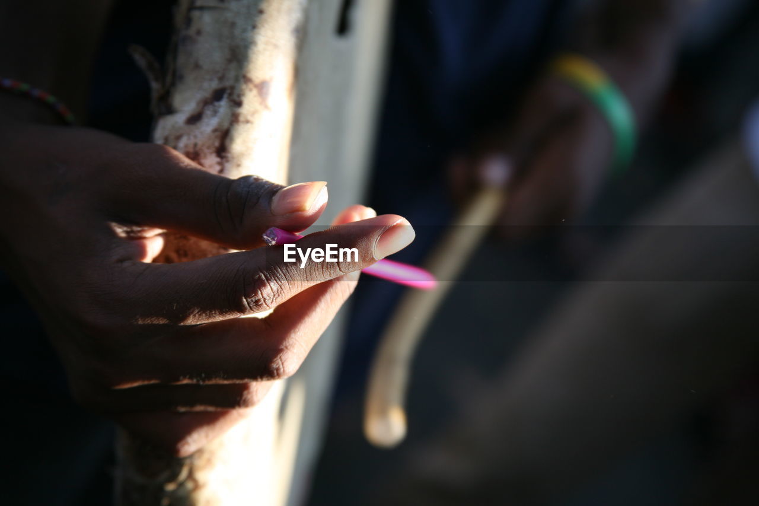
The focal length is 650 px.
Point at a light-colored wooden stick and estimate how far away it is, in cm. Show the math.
Location: (418, 319)
Edges: (366, 435), (488, 187)
Span in the image = √((488 − 366)² + (435 − 187)²) = 276 px
Physical span ≈ 15.8 cm
Distance from the camera = focal length × physical span ÷ span in the image = 650 × 15.8 ÷ 276 = 37.2 cm
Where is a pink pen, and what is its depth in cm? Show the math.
Location: (376, 269)
Edges: (263, 232), (436, 284)
Span in the image = √((436 − 263)² + (284 − 232)²) = 181 px
Physical span ≈ 5.3 cm
Distance from the camera = focal length × physical span ÷ span in the image = 650 × 5.3 ÷ 181 = 19.0 cm
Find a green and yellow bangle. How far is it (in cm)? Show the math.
Location: (604, 102)
Edges: (571, 53), (633, 155)
Span in the image = √((633 − 571)² + (155 − 53)²) = 119 px
Physical span ≈ 7.1 cm
Distance from the camera = focal length × physical span ÷ span in the image = 650 × 7.1 ÷ 119 = 38.8 cm
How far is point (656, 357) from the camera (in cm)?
41.8
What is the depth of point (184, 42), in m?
0.182
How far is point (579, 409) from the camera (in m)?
0.424
